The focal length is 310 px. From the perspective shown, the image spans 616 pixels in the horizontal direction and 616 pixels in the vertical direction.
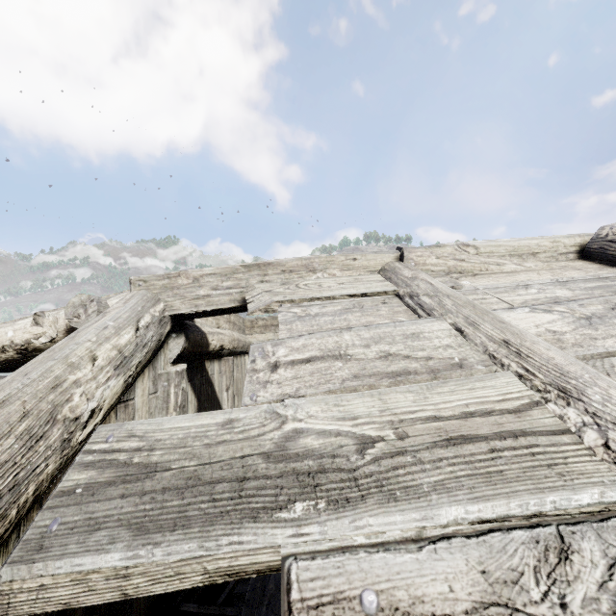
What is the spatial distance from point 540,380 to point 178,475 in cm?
140

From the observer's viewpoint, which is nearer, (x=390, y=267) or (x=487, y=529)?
(x=487, y=529)

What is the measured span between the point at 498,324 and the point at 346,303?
104 cm

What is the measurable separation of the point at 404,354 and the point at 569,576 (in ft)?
3.08

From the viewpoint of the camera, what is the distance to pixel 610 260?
109 inches

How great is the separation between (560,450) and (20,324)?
13.8 ft

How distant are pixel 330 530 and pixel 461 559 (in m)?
0.32

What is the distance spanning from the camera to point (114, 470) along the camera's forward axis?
1.09 m

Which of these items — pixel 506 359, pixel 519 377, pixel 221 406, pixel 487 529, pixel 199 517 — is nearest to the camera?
pixel 487 529

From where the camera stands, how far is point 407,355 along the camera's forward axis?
5.09 feet

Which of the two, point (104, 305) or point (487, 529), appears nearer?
point (487, 529)

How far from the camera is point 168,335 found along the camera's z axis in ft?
10.1

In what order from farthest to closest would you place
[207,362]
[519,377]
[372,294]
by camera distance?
[207,362] > [372,294] > [519,377]

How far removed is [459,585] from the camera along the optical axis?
0.71 m

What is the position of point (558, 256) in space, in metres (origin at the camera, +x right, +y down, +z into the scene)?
(2.47, -0.51, 3.04)

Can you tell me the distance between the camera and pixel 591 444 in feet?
3.20

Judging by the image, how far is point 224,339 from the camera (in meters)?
4.88

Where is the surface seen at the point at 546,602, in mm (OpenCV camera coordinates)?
(517, 638, 668)

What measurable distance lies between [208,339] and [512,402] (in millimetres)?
3502

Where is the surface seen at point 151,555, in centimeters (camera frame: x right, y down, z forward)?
(-42, 66, 82)

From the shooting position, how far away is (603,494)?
0.85 meters

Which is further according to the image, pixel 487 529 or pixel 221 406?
pixel 221 406

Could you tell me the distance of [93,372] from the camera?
5.96 feet
